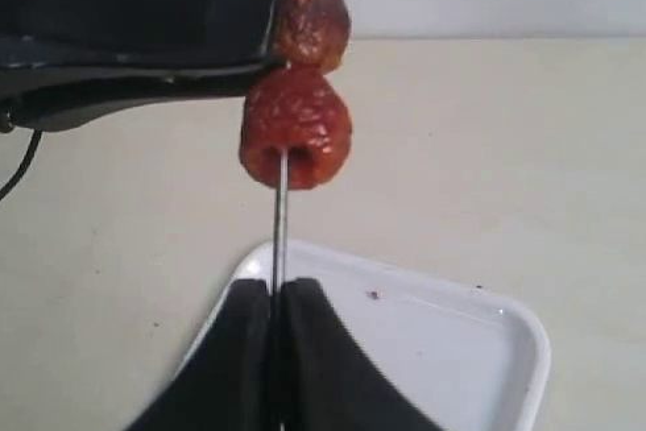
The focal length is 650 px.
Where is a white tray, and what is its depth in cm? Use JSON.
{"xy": [464, 351], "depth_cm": 33.3}
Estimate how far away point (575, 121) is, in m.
0.397
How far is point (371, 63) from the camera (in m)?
0.519
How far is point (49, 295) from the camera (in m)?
0.507
